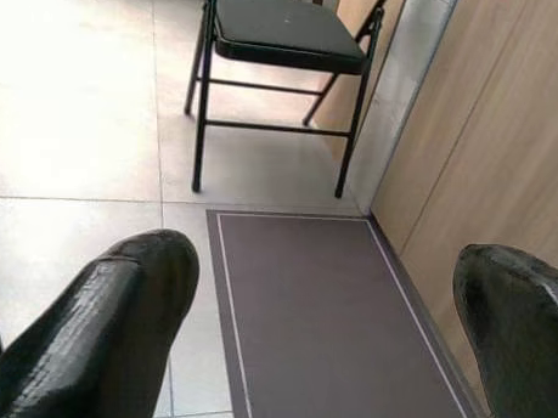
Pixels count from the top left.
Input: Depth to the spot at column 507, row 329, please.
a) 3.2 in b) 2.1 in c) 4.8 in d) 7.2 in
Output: a
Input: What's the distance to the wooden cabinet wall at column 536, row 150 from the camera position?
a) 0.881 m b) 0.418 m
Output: a
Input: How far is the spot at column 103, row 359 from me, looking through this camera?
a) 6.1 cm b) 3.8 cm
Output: a
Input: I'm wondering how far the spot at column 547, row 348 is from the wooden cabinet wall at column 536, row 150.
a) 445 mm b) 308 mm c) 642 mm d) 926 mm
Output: d
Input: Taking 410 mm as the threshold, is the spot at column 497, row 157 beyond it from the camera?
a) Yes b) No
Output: a
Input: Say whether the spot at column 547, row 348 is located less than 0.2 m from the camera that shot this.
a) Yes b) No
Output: a
